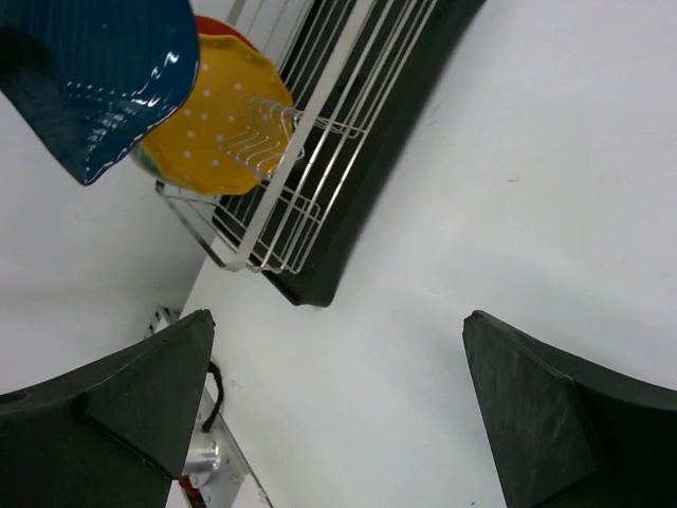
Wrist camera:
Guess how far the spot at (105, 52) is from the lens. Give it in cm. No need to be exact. Around 34 centimetres
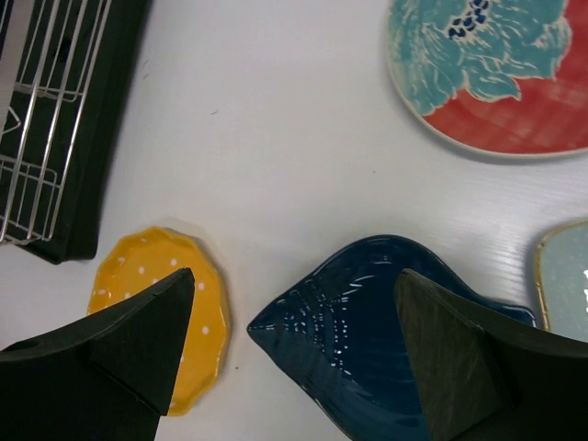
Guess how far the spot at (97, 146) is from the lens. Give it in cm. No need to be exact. Around 42 centimetres
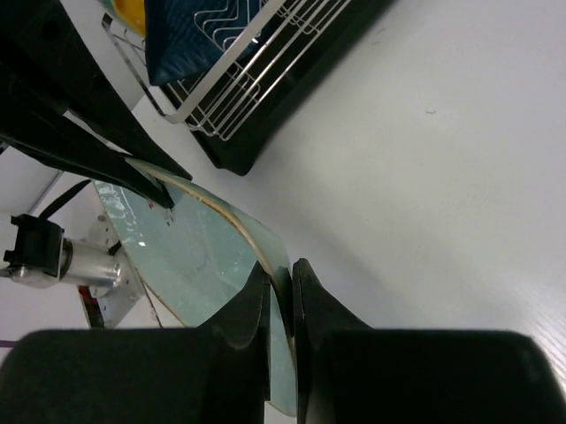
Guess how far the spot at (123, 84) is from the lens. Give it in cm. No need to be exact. Around 74 centimetres
